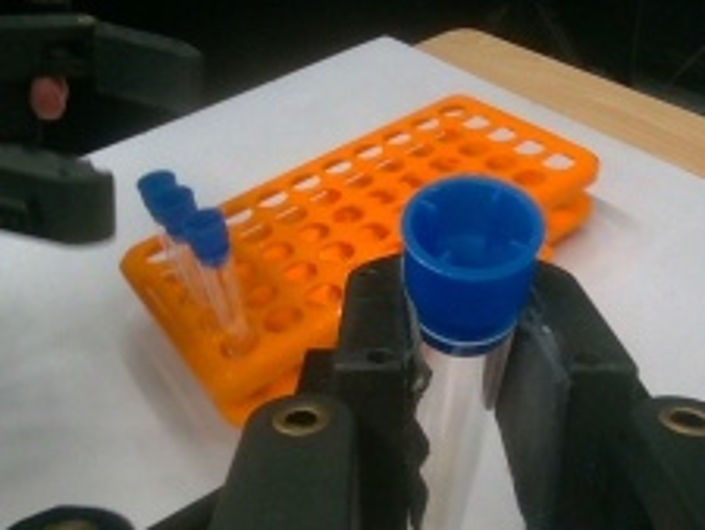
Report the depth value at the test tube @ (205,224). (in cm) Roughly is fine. 26
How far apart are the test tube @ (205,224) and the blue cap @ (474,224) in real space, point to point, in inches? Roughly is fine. 8
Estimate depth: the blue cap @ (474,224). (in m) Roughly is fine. 0.08
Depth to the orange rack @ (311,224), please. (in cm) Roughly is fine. 36
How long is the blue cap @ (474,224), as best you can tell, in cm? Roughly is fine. 2
